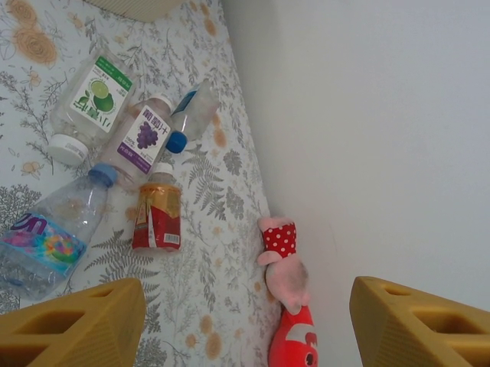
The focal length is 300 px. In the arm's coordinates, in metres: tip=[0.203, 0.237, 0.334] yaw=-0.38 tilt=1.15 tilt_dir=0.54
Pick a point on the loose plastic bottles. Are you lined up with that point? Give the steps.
Loose plastic bottles: pixel (157, 218)
Going straight down, the gripper lands: left of the image
Error right in the image: about 0.163 m
Error up in the image: about 0.096 m
Image right, in the arm's axes = (cos(yaw), sin(yaw)) = (cos(-0.38), sin(-0.38)) = (0.929, -0.371)
Image up, in the arm's axes = (-sin(yaw), cos(yaw)) = (0.371, 0.929)
Move = error right * image right + error up * image up = 0.163 * (0.929, -0.371) + 0.096 * (0.371, 0.929) = (0.187, 0.029) m
New position = tip + move = (0.203, 0.237) + (0.187, 0.029) = (0.390, 0.266) m
Distance to move = sqrt(0.187^2 + 0.029^2) = 0.189 m
Lined up (within 0.02 m)? 0.189 >= 0.02, so no
